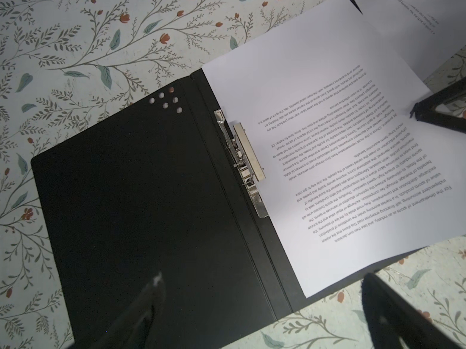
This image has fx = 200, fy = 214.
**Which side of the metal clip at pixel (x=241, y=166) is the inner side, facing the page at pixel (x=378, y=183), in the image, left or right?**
right

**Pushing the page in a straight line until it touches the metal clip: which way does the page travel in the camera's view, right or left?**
left

